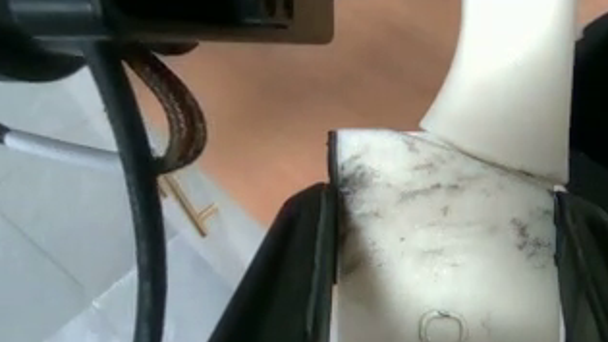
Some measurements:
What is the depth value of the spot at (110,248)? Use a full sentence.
Measured from the camera, the spot at (110,248) is 138.9 cm away.

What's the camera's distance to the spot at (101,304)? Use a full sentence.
The range from the camera to the spot at (101,304) is 147.3 cm.

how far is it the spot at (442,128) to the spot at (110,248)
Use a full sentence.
As the crow flies, the spot at (442,128) to the spot at (110,248) is 131.6 cm.

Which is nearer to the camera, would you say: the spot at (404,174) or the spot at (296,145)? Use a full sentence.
Between the spot at (404,174) and the spot at (296,145), the one that comes first in depth is the spot at (404,174).

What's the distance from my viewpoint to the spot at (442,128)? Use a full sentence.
The distance between the camera and the spot at (442,128) comes out to 16.1 cm.

